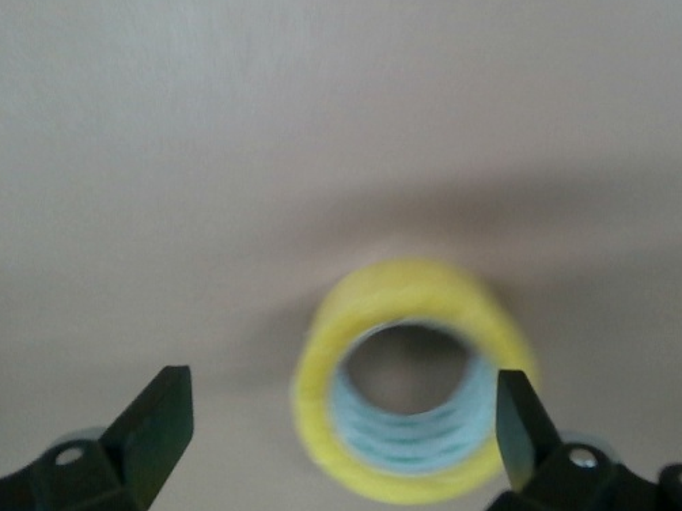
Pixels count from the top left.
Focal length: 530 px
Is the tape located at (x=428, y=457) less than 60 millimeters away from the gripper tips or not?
no

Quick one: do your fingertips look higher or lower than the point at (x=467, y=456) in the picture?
higher

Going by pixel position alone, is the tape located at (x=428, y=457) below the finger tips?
yes

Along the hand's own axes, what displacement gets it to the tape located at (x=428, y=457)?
right: 32 millimeters, down: 75 millimeters, forward: 74 millimeters

